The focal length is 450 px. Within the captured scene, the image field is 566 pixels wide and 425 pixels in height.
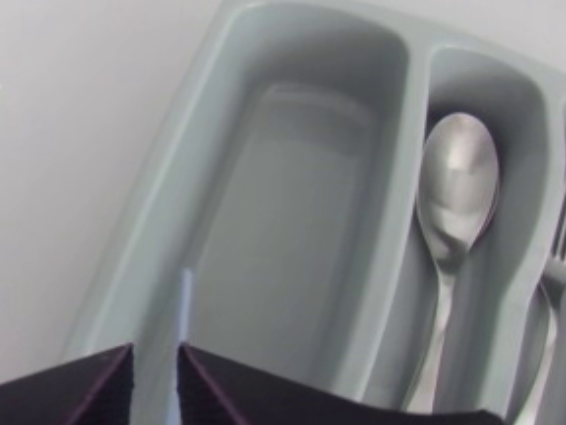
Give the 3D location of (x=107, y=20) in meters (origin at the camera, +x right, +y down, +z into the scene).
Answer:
(-0.135, -0.160, 0.322)

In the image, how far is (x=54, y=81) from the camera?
29.8 centimetres

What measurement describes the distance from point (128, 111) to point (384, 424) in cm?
27.9

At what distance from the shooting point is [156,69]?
0.30m

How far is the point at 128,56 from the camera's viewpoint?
1.003ft

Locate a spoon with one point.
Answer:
(458, 172)

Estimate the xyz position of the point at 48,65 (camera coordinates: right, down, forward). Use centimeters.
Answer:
(-17.8, -12.0, 30.5)

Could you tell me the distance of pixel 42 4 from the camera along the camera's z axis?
1.101 ft

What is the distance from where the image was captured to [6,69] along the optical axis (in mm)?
305

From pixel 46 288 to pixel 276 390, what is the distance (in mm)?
221

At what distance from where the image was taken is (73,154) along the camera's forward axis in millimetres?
273

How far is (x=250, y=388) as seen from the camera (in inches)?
2.67

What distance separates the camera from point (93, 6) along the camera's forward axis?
330 millimetres

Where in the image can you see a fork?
(563, 229)
